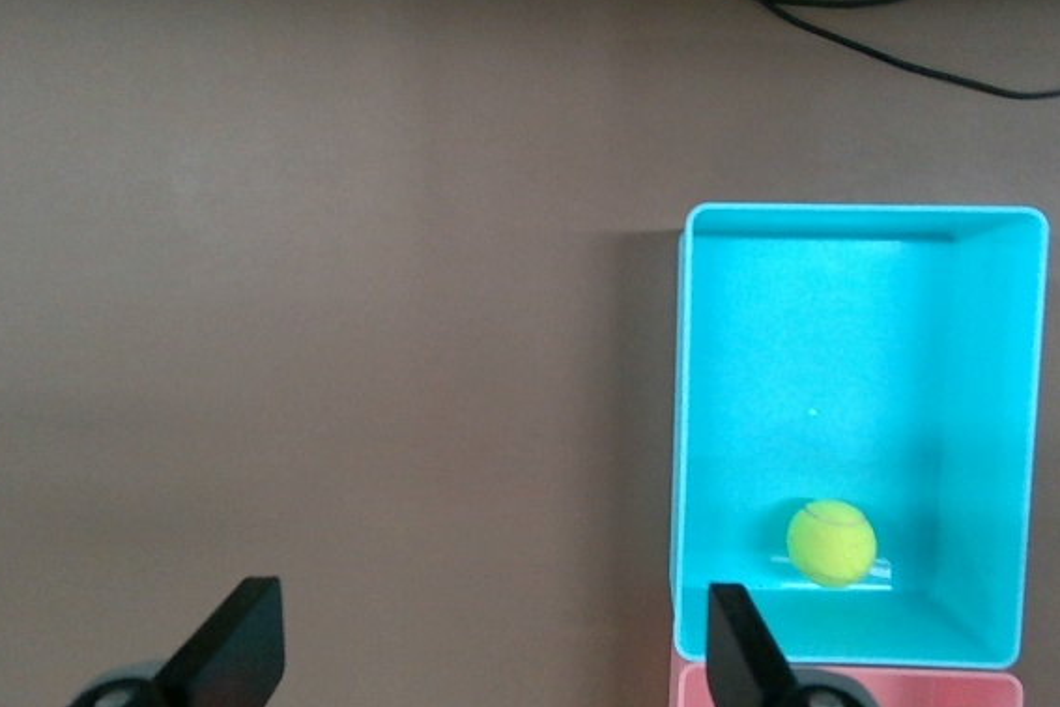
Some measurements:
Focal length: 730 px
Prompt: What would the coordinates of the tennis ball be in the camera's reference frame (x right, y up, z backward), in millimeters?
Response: [215, -154, -546]

